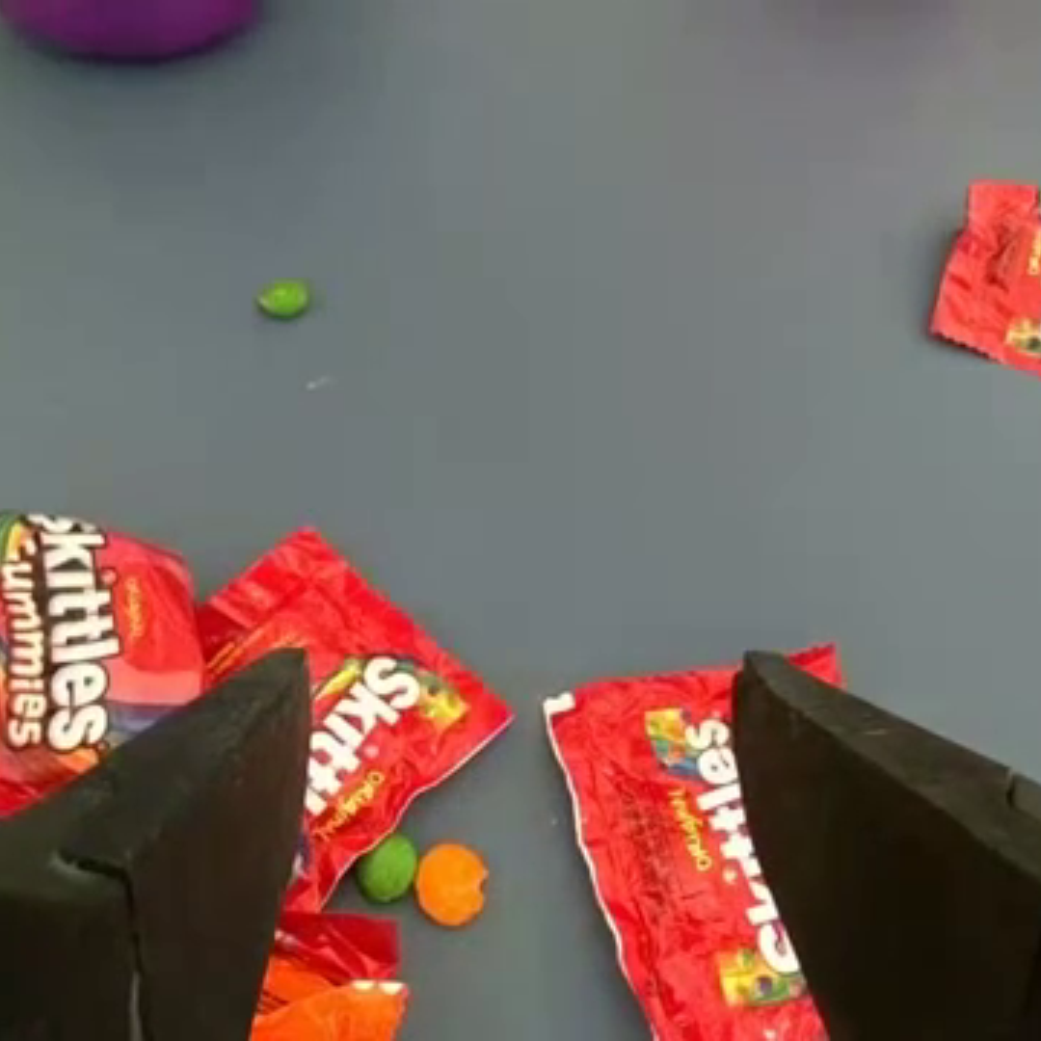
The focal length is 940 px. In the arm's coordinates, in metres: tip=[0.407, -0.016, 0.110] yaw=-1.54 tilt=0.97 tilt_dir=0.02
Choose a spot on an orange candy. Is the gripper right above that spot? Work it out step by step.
Orange candy: pixel (452, 871)
Where the gripper would land: (485, 905)
Error right in the picture ≈ -0.007 m
Error up in the picture ≈ 0.006 m
Picture right, in the arm's axes = (cos(yaw), sin(yaw)) = (cos(-1.54), sin(-1.54)) = (0.031, -1.000)
Picture up, in the arm's axes = (-sin(yaw), cos(yaw)) = (1.000, 0.031)
Move = error right · picture right + error up · picture up = -0.007 · (0.031, -1.000) + 0.006 · (1.000, 0.031) = (0.006, 0.007) m
New position = tip + move = (0.407, -0.016) + (0.006, 0.007) = (0.413, -0.009) m
Distance to move = √(0.006² + 0.007²) = 0.009 m
Lined up (within 0.02 m)? 0.009 < 0.02, so yes
